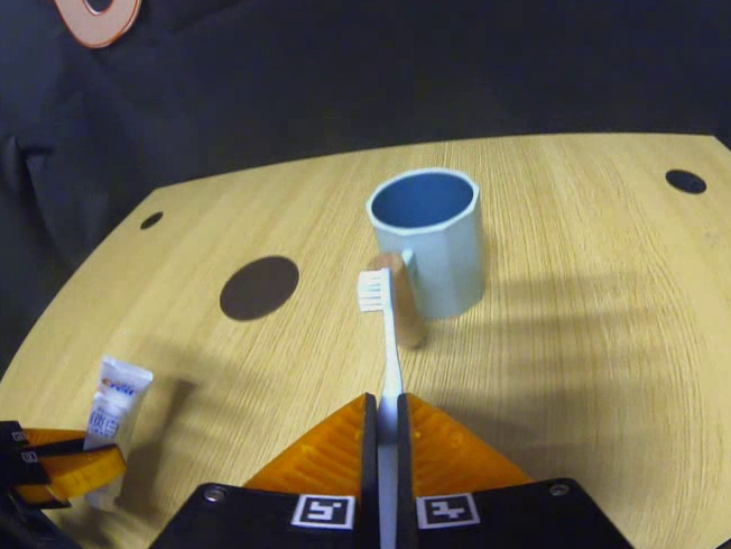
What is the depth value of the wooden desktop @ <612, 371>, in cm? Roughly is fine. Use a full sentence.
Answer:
The camera is separated from the wooden desktop @ <612, 371> by 20 centimetres.
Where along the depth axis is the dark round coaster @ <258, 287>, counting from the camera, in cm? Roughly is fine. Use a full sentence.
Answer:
The dark round coaster @ <258, 287> appears at a camera distance of 36 centimetres.
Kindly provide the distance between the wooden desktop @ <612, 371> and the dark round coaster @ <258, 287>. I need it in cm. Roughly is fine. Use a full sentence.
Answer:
The wooden desktop @ <612, 371> and the dark round coaster @ <258, 287> are 33 centimetres apart.
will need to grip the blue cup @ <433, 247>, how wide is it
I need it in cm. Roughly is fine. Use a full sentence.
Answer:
Measured across, the blue cup @ <433, 247> comes to 7 centimetres.
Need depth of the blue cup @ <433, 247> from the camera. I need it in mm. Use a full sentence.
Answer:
The depth of the blue cup @ <433, 247> is 233 millimetres.
